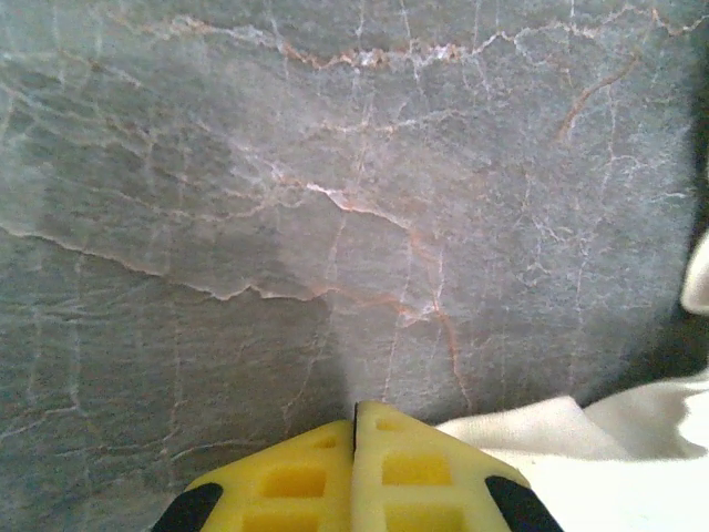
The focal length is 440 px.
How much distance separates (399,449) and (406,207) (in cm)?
4.6

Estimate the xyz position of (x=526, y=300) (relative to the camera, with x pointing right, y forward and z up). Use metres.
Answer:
(0.046, 0.111, -0.009)

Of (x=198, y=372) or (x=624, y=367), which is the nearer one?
(x=198, y=372)

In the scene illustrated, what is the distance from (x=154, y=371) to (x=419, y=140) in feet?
0.22

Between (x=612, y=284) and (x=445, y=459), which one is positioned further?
(x=612, y=284)

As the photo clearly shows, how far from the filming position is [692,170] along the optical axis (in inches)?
4.94

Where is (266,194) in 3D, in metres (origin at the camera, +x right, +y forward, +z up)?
(-0.015, 0.077, 0.013)

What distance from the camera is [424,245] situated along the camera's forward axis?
0.307 ft

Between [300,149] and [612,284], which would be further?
[612,284]

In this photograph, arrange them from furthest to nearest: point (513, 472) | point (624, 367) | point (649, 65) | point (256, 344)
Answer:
point (624, 367) > point (649, 65) > point (256, 344) > point (513, 472)

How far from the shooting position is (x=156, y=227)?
0.07 meters

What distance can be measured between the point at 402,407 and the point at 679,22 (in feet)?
0.38

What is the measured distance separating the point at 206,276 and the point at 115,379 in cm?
2.3

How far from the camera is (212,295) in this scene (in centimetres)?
7.8

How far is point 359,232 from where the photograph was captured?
86mm

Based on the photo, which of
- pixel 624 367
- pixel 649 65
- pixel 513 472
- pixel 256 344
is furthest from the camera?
pixel 624 367

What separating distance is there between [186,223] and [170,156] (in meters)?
0.01

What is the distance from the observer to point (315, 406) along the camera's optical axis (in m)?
0.09

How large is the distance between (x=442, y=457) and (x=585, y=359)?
0.275 ft

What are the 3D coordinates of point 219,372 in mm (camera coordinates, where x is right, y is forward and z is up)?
(-24, 82, -20)

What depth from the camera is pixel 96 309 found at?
7.0cm

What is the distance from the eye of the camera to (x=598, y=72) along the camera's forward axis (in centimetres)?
10.1

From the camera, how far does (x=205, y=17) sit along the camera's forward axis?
2.59 inches
